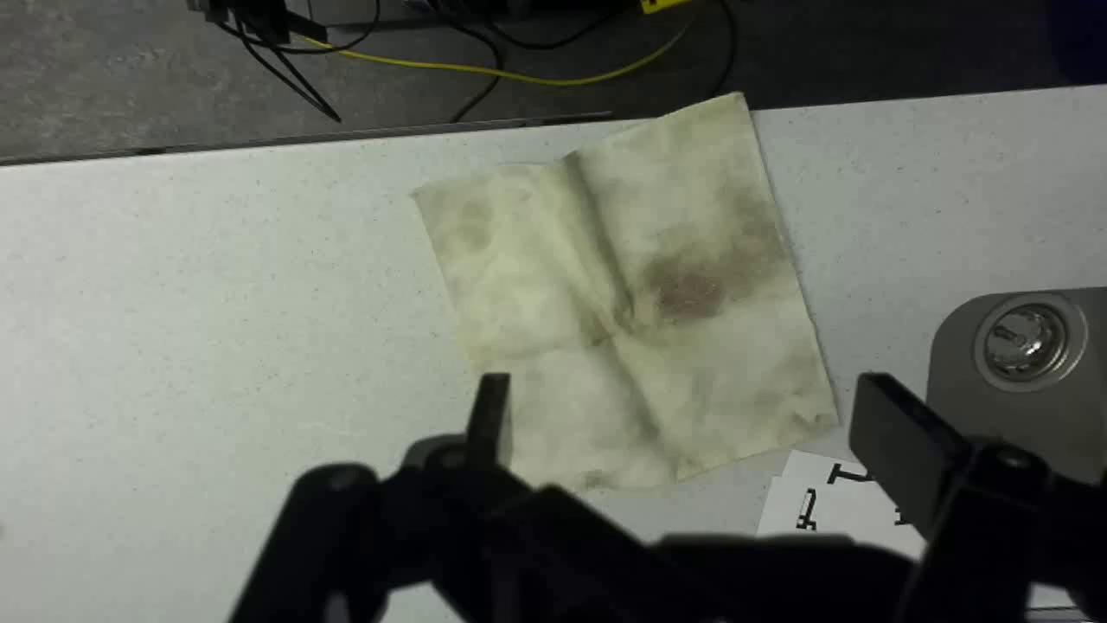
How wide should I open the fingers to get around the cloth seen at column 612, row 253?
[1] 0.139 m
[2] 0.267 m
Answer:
2
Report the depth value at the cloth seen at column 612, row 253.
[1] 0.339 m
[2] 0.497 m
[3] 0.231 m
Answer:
2
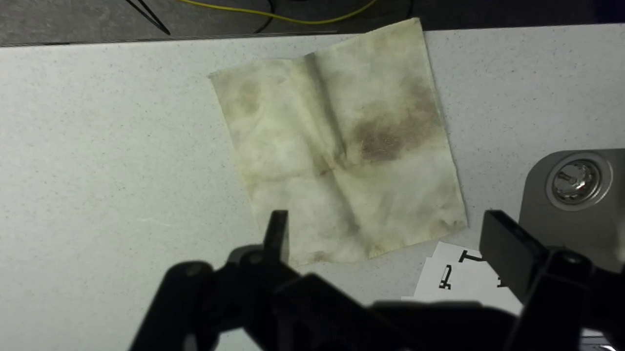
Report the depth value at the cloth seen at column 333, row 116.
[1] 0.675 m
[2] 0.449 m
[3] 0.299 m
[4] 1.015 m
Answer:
2
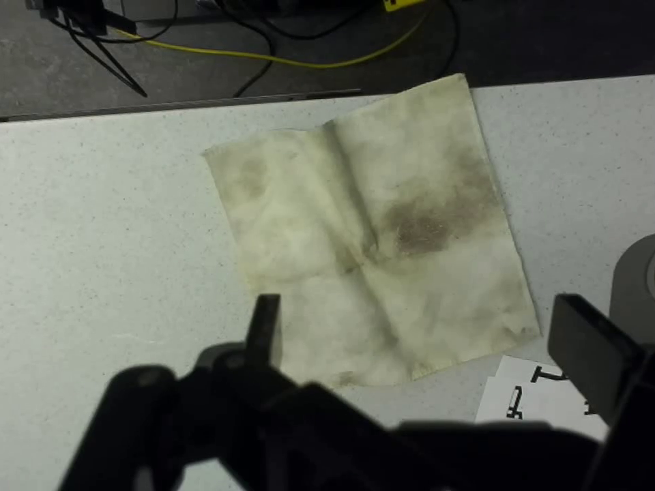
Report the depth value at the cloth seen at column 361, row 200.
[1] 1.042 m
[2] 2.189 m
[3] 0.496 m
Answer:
3
